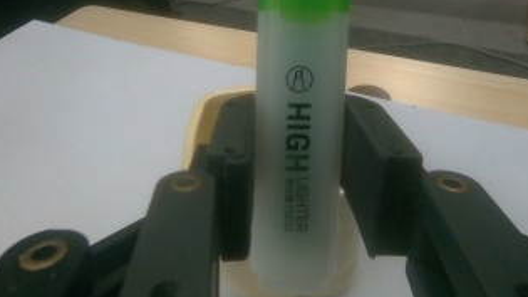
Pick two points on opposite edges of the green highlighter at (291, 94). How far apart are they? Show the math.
Physical size ≈ 2.1 cm
Edge pixels: (255, 94), (342, 96)
Size in pixels = √((342 - 255)² + (96 - 94)²) = 87 px
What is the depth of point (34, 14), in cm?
104.1
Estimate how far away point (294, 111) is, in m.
0.089
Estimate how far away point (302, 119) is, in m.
0.089
